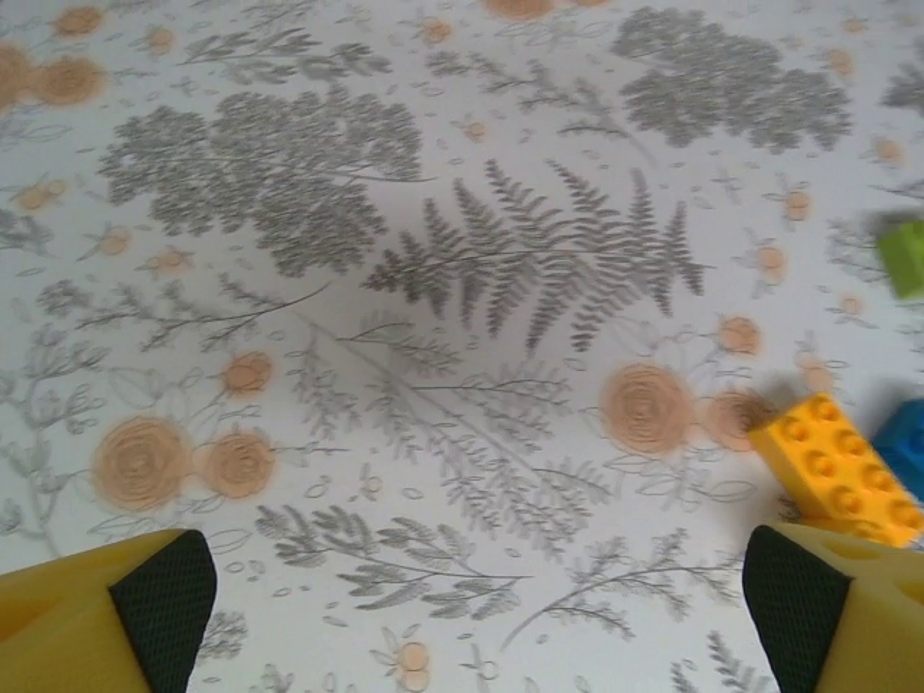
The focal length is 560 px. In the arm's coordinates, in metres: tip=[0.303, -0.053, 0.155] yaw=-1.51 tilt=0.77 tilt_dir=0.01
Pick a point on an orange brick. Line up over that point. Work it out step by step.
Orange brick: at (838, 469)
Where the gripper would land: (459, 542)
Gap right in the picture ≈ 0.149 m
Gap up in the picture ≈ 0.025 m
Picture right, in the arm's axes = (cos(yaw), sin(yaw)) = (cos(-1.51), sin(-1.51)) = (0.061, -0.998)
Picture up, in the arm's axes = (-sin(yaw), cos(yaw)) = (0.998, 0.061)
Move = gap right × picture right + gap up × picture up = 0.149 × (0.061, -0.998) + 0.025 × (0.998, 0.061) = (0.034, -0.147) m
Goal = tip + move = (0.303, -0.053) + (0.034, -0.147) = (0.337, -0.200) m
Length of the move = √(0.034² + (-0.147)²) = 0.151 m
Lined up to begin with (within 0.02 m)? 0.151 ≥ 0.02, so no
